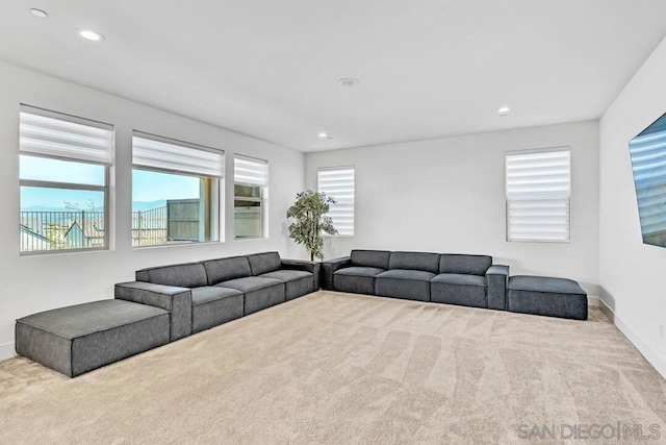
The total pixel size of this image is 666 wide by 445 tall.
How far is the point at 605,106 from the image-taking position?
14.6ft

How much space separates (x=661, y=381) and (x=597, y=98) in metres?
3.06

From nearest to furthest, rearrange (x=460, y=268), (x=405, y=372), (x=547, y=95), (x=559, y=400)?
(x=559, y=400) → (x=405, y=372) → (x=547, y=95) → (x=460, y=268)

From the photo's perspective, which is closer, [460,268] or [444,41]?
[444,41]

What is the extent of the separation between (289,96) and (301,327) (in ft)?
8.63

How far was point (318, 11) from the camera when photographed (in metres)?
2.44

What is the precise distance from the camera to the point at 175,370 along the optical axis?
293 cm

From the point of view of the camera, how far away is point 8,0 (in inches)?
91.6

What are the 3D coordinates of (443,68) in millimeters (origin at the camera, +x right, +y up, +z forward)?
(1028, 1428, 3338)

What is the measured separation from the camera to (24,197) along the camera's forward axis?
137 inches

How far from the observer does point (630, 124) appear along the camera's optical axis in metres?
3.61

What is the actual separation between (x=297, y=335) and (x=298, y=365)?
2.56ft

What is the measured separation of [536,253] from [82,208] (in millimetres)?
6023

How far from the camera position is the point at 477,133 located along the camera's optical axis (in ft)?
19.2

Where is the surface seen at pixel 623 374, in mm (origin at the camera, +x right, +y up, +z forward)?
(2268, -1185, 2807)

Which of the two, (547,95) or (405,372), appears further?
(547,95)

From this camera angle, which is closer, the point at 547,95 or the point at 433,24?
the point at 433,24

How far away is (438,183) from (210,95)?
3.91 meters

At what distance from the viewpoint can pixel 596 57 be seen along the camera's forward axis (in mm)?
3133

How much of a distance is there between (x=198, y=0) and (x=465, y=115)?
3.63 meters

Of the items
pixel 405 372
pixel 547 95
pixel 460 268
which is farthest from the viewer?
pixel 460 268

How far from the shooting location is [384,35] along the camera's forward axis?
2.76m

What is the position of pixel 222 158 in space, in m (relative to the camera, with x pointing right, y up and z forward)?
(-1.72, 0.98, 5.58)
